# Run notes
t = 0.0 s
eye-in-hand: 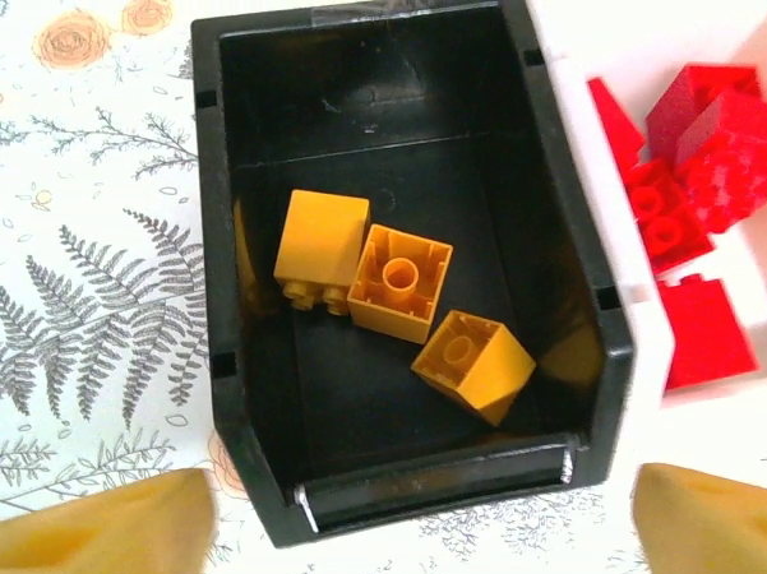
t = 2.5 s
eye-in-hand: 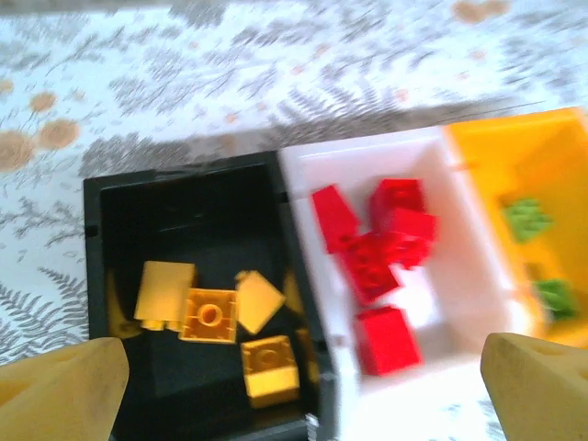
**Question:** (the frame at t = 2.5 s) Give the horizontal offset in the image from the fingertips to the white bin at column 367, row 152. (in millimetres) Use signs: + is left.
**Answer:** -46

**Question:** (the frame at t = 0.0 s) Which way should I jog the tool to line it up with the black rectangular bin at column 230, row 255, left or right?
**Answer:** left

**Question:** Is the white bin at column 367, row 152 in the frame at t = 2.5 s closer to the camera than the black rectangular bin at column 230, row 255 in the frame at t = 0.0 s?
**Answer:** no

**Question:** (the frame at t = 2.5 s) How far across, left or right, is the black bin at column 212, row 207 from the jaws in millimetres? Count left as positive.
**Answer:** 65

